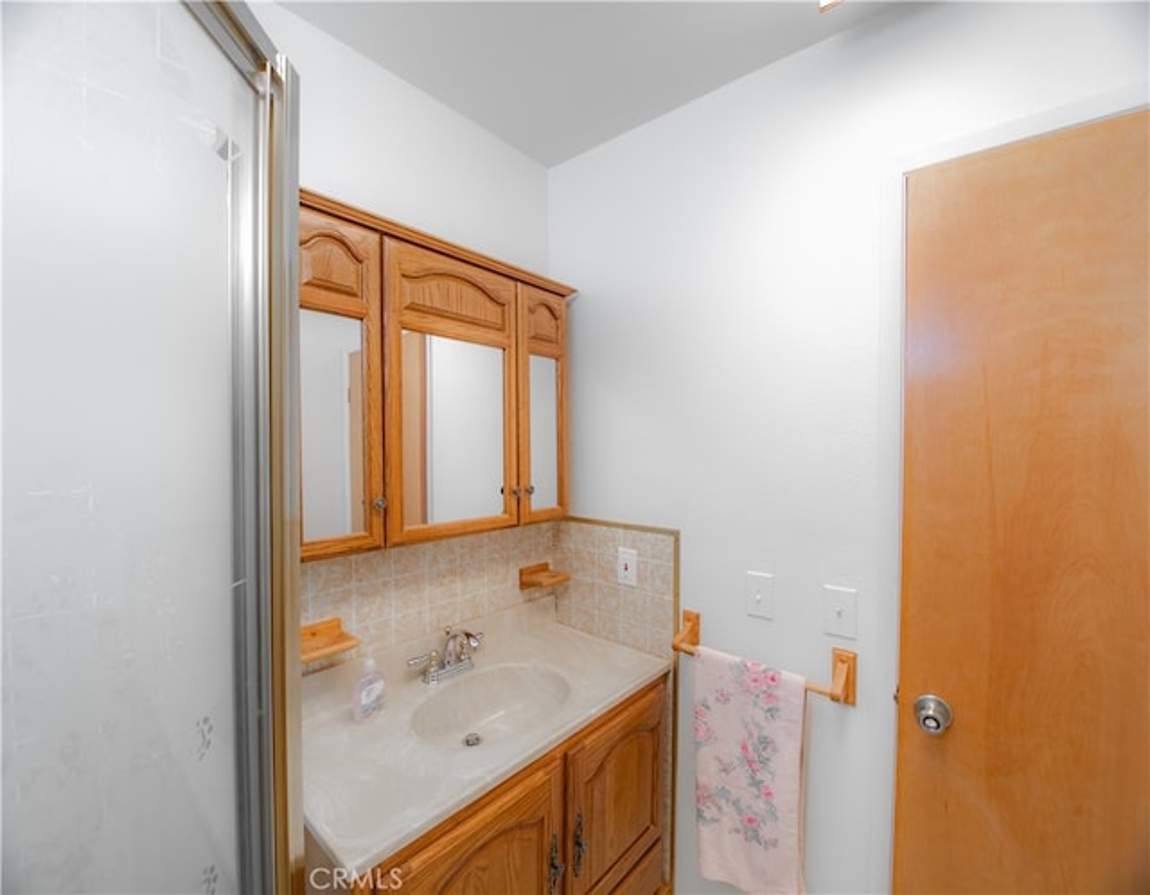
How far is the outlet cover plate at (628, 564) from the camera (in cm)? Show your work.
Endpoints: (628, 548), (626, 585)
Physical size ~ 12.7 cm
Size in the image = sqrt((628 - 626)**2 + (585 - 548)**2) = 37 px
Focal length ~ 470 px
Distance = focal length * physical size / size in the image = 470 * 12.7 / 37 = 161.3 cm
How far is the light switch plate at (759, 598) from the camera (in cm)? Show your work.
Endpoints: (760, 571), (760, 619)
Physical size ~ 13.3 cm
Size in the image = 619 - 571 = 48 px
Distance = focal length * physical size / size in the image = 470 * 13.3 / 48 = 130.2 cm
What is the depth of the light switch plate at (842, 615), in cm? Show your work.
Endpoints: (840, 586), (840, 638)
Physical size ~ 13.2 cm
Size in the image = 638 - 586 = 52 px
Distance = focal length * physical size / size in the image = 470 * 13.2 / 52 = 119.3 cm
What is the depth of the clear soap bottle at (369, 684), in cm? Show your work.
Endpoints: (372, 657), (357, 720)
Physical size ~ 16.6 cm
Size in the image = sqrt((372 - 357)**2 + (720 - 657)**2) = 65 px
Distance = focal length * physical size / size in the image = 470 * 16.6 / 65 = 120.0 cm
